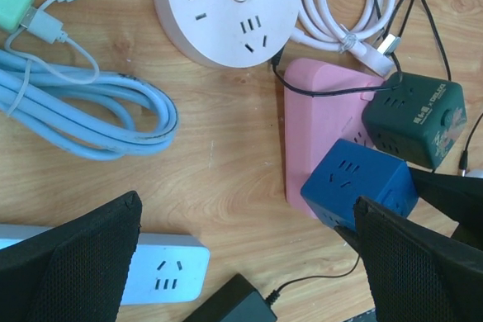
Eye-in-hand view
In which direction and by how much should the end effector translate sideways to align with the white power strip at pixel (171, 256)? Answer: Roughly 5.3 centimeters to the left.
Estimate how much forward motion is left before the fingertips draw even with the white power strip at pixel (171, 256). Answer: 2.3 centimeters in the pointing direction.
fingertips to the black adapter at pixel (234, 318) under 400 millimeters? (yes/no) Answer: Yes.
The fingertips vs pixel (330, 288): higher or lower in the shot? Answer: The fingertips are higher in the shot.
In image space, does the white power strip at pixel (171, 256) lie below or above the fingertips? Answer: The white power strip at pixel (171, 256) appears below the fingertips in the image.
